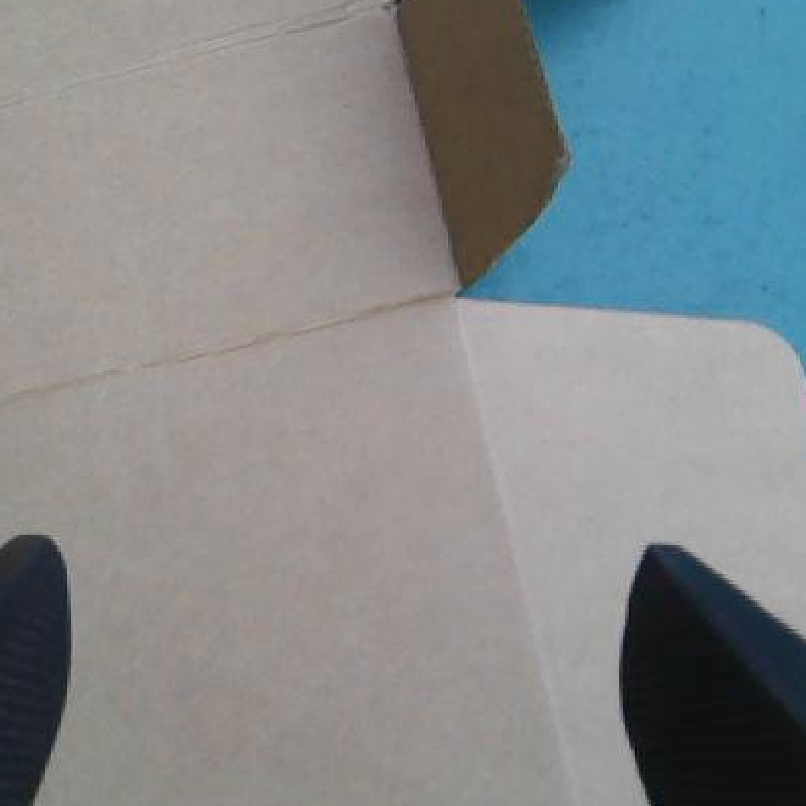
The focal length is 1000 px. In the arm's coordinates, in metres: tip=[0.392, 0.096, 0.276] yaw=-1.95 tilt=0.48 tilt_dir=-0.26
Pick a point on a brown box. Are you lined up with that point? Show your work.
Brown box: pixel (92, 314)
Going straight down, the gripper lands at: (372, 524)
Gap right in the image ~ -0.092 m
Gap up in the image ~ 0.064 m
Image right, in the arm's axes = (cos(yaw), sin(yaw)) = (cos(-1.95), sin(-1.95)) = (-0.370, -0.929)
Image up, in the arm's axes = (-sin(yaw), cos(yaw)) = (0.929, -0.370)
Move = gap right * image right + gap up * image up = -0.092 * (-0.370, -0.929) + 0.064 * (0.929, -0.370) = (0.093, 0.062) m
New position = tip + move = (0.392, 0.096) + (0.093, 0.062) = (0.485, 0.158) m
Distance to move = sqrt(0.093**2 + 0.062**2) = 0.112 m
Lined up (within 0.02 m)? 0.112 >= 0.02, so no
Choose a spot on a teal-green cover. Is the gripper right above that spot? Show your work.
Teal-green cover: pixel (745, 110)
Going straight down, the gripper lands at: (372, 524)
Gap right in the image ~ 0.116 m
Gap up in the image ~ 0.133 m
Image right, in the arm's axes = (cos(yaw), sin(yaw)) = (cos(-1.95), sin(-1.95)) = (-0.370, -0.929)
Image up, in the arm's axes = (-sin(yaw), cos(yaw)) = (0.929, -0.370)
Move = gap right * image right + gap up * image up = 0.116 * (-0.370, -0.929) + 0.133 * (0.929, -0.370) = (0.081, -0.157) m
New position = tip + move = (0.392, 0.096) + (0.081, -0.157) = (0.473, -0.061) m
Distance to move = sqrt(0.081**2 + (-0.157)**2) = 0.177 m
Lined up (within 0.02 m)? 0.177 >= 0.02, so no
